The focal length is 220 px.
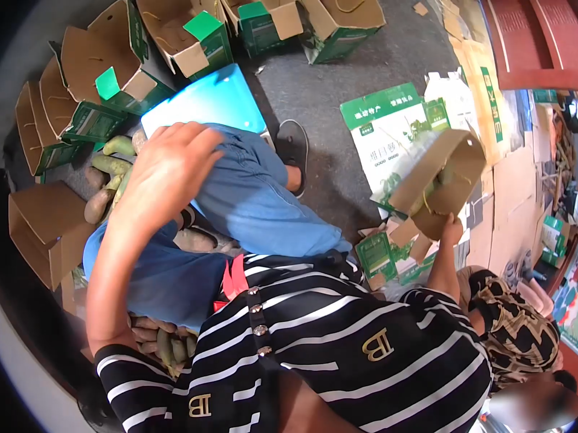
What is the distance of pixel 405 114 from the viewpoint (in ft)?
2.244

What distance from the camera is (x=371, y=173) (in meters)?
0.740

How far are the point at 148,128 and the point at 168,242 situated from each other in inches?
13.81

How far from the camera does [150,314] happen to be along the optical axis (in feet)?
1.003

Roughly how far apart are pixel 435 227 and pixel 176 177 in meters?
0.701

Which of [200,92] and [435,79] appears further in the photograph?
[435,79]

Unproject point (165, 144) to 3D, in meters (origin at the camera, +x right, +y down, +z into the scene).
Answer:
(-0.117, -0.066, 0.176)

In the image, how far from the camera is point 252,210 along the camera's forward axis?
32.5 cm

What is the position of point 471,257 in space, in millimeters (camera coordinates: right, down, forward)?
(1053, 248, 950)

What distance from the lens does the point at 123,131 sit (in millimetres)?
570

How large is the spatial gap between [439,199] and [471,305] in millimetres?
349

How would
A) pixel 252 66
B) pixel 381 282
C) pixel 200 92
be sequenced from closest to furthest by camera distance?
pixel 200 92 → pixel 252 66 → pixel 381 282

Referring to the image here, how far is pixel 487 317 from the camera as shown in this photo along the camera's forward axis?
13.13 inches

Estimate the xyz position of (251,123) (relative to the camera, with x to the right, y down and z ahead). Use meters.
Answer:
(-0.102, -0.244, 0.546)

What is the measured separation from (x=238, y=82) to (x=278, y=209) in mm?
407

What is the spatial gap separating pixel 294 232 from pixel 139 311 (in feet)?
1.021

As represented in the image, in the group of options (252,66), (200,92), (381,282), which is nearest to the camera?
(200,92)

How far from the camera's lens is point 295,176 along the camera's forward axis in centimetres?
60.3

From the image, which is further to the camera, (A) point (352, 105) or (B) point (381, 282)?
(B) point (381, 282)

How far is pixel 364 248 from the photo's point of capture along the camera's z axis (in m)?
0.820

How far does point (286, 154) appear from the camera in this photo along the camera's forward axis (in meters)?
0.617

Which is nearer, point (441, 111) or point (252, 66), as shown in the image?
point (252, 66)

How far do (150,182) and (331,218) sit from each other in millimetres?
663
